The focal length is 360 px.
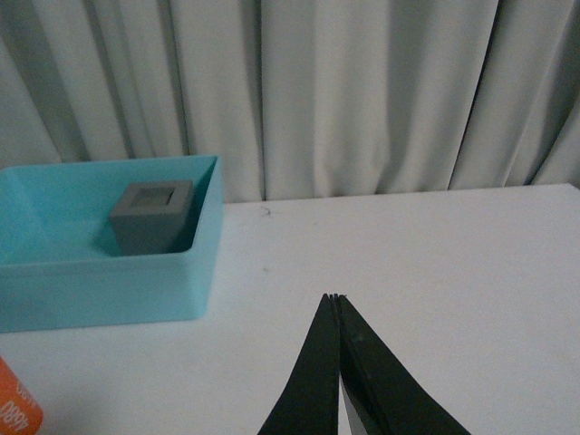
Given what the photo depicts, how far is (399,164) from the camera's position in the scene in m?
0.604

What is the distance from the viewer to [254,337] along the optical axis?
0.395 metres

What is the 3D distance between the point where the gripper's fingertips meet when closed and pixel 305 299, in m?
0.346

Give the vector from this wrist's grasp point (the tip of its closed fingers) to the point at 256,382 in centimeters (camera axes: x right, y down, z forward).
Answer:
(-4.1, 13.4, 25.0)

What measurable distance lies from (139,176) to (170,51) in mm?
189

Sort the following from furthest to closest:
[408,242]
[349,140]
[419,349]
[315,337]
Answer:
[349,140] → [408,242] → [419,349] → [315,337]

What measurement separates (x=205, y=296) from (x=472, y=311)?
1.020 feet

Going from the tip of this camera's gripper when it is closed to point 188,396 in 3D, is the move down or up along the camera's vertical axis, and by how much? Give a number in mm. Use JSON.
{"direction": "down", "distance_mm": 143}

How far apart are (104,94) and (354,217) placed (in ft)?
1.348

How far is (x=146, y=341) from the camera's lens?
1.296ft

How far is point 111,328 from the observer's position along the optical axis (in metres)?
0.411

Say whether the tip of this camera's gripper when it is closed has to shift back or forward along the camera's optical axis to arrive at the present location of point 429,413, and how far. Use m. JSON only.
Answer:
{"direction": "back", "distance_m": 0.040}

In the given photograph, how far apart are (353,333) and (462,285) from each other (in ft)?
1.399

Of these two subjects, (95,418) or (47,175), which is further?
(47,175)

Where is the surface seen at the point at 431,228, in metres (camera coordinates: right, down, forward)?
(0.216, 0.011, 0.551)

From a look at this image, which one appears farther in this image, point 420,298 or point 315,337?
point 420,298

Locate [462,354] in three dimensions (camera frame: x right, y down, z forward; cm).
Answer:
(17.8, 13.7, 37.0)

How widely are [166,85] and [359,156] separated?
0.311 m

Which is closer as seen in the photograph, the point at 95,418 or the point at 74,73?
the point at 95,418

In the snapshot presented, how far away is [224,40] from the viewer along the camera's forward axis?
472 millimetres

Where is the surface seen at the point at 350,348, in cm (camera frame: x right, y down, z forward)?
(1.3, 2.7, 7.7)

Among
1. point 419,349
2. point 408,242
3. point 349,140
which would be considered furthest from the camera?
point 349,140

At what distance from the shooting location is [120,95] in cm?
50.3

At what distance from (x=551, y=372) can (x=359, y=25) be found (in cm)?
45.6

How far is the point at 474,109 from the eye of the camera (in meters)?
0.551

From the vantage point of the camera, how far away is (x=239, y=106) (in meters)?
0.530

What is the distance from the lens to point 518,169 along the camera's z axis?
24.82 inches
